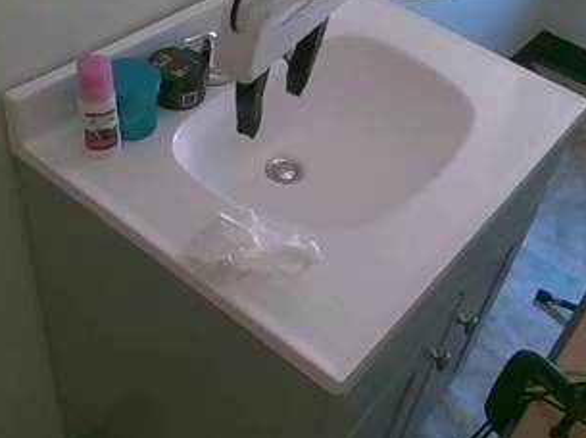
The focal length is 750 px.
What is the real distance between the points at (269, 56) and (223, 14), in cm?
6.3
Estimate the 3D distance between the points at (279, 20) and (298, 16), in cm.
3.2
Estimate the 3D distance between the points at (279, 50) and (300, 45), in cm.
9.7
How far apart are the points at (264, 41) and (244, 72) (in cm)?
2.9
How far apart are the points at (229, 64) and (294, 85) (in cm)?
17.4
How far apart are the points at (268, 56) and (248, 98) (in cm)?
6.1
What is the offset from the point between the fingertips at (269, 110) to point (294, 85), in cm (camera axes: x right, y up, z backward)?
2.4, 2.7, -2.0
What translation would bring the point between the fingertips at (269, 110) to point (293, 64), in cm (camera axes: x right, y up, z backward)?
2.3, 4.7, -0.5
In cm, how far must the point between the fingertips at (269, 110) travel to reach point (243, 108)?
6.4
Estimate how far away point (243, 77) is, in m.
0.61
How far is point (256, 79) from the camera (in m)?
0.65
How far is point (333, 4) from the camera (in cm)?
71.0
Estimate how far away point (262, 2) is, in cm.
57.9
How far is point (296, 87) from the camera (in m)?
0.77
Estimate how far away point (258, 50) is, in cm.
60.6
